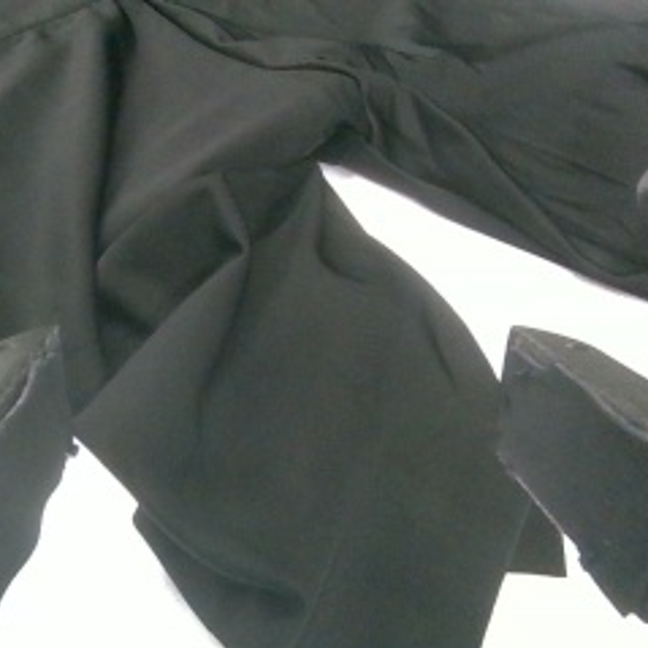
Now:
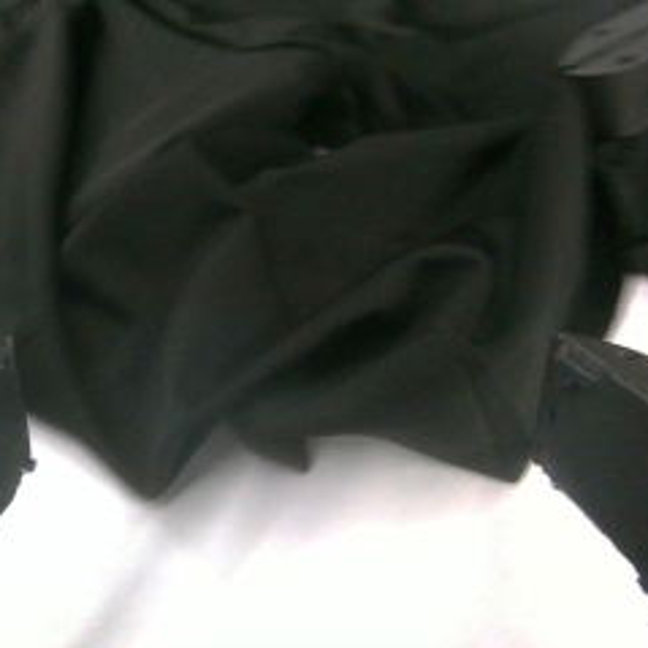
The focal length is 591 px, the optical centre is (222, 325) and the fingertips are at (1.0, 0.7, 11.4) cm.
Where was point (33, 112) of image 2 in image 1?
[70, 127]
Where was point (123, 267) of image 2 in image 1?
[155, 285]
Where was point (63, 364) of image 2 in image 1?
[98, 376]
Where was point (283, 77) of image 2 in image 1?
[311, 98]
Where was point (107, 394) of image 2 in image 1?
[134, 403]
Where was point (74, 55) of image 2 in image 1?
[108, 69]
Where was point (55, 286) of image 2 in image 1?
[92, 301]
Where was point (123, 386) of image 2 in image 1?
[150, 396]
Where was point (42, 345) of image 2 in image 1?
[81, 361]
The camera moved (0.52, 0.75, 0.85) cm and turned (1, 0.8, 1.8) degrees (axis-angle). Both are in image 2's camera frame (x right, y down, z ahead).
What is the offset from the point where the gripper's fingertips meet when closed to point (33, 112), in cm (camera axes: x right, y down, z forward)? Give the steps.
Match in image 1: (70, 127)
Lens distortion: small
With the camera's turn undone = (70, 127) rotated by (-1, -0.8, -1.8) degrees = (56, 143)
Shift in y = 143 - 112 = 31 px
Pixels from centre = 143 - 325 = -182 px
Depth = (focal length * move down - pixels from centre * move ahead) / shift = (591 * 0.75 - (-182) * 0.85) / 31 = (443.25 - (-154.7)) / 31 = 597.95 / 31 = 19.3 cm
Right of the camera = (x - centre x) * depth / focal length = (33 - 222) * 19.3 / 591 = -6.2 cm
Down from the camera = (y - centre y) * depth / focal length = (112 - 325) * 19.3 / 591 = -7.0 cm
Offset = (right, down, depth) - fingertips = (-6.2, -7.0, 19.3) - (1.0, 0.7, 11.4) = (-7.2, -7.7, 7.9) cm
Between the fingers? no
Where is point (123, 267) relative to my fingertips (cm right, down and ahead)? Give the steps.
Match in image 1: (155, 285)
Lens distortion: small
With the camera's turn undone = (155, 285) rotated by (-1, -0.8, -1.8) degrees = (146, 298)
Shift in y = 298 - 267 = 31 px
Pixels from centre = 298 - 325 = -27 px
Depth = (focal length * move down - pixels from centre * move ahead) / shift = (591 * 0.75 - (-27) * 0.85) / 31 = (443.25 - (-22.95)) / 31 = 466.2 / 31 = 15.0 cm
Right of the camera = (x - centre x) * depth / focal length = (123 - 222) * 15.0 / 591 = -2.5 cm
Down from the camera = (y - centre y) * depth / focal length = (267 - 325) * 15.0 / 591 = -1.5 cm
Offset = (right, down, depth) - fingertips = (-2.5, -1.5, 15.0) - (1.0, 0.7, 11.4) = (-3.5, -2.2, 3.6) cm
Between the fingers? no
